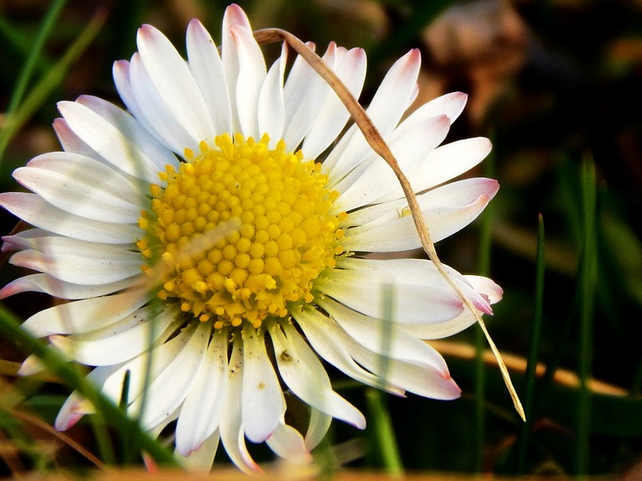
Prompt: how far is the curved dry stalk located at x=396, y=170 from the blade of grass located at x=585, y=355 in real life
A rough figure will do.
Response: 1 centimeter.

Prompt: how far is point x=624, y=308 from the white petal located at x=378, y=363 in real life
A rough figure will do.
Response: 2 centimeters.

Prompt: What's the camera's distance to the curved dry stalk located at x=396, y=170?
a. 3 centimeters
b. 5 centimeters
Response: b.

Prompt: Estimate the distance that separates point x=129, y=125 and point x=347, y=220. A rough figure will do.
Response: 1 centimeter.

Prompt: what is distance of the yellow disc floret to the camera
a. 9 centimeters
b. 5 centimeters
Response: b.

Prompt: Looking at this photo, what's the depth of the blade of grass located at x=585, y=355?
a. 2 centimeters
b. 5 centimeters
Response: b.

